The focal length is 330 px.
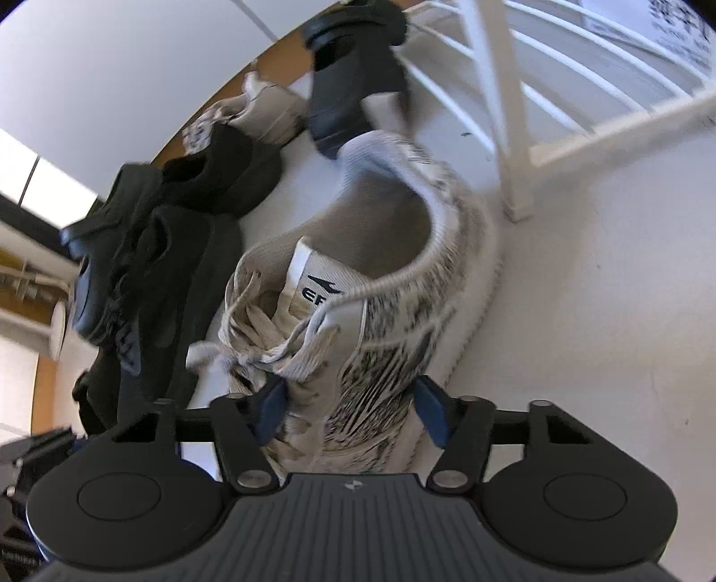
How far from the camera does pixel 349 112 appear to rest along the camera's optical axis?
10.72 inches

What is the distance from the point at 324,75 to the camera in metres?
0.278

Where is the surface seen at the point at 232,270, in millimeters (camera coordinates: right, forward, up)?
(-140, 352, 41)

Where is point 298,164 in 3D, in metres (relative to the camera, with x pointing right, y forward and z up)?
(-0.073, 0.380, 0.173)

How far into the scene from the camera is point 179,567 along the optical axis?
0.107 ft

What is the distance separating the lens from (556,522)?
41mm

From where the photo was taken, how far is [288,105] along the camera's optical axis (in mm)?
379

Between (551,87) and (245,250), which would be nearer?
(551,87)

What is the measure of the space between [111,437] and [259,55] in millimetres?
624

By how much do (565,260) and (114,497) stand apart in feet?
0.771

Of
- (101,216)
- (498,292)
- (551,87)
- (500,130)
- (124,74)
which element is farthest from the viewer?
(124,74)

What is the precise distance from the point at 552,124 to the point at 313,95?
235 mm

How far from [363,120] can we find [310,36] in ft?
0.412

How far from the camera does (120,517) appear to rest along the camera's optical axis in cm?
3.9

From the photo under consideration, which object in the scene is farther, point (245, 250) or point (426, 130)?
point (245, 250)

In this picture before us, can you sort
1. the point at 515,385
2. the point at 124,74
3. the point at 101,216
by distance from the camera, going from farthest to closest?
the point at 124,74 > the point at 101,216 > the point at 515,385

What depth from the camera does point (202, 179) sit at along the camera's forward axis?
333mm

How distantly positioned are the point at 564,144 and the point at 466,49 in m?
0.187

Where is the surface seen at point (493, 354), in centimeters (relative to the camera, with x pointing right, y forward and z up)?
(8.1, 18.9, -2.9)

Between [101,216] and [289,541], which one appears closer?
[289,541]

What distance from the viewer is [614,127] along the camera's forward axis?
0.144 metres

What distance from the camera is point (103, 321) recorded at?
12.57 inches

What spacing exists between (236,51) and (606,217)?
59.3cm
